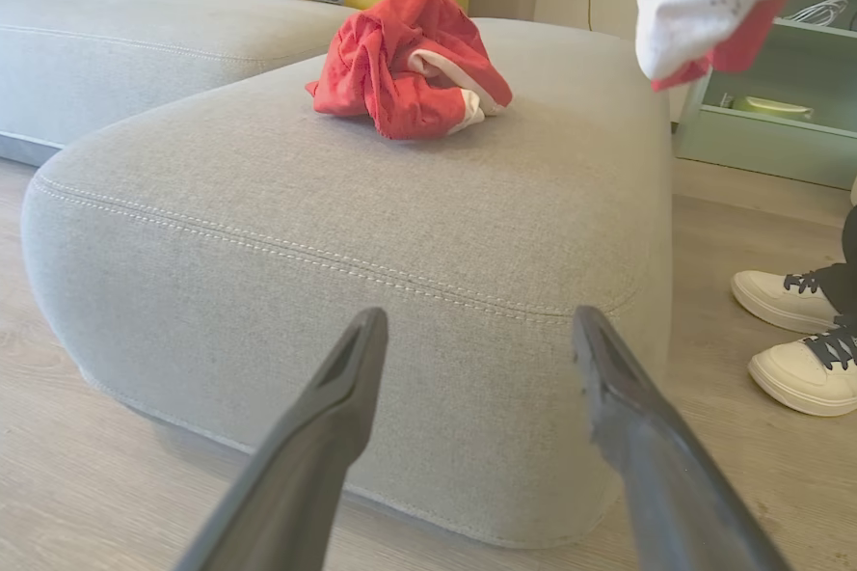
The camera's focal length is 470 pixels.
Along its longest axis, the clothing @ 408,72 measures 6 in.
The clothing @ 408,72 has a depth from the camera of 15 in.
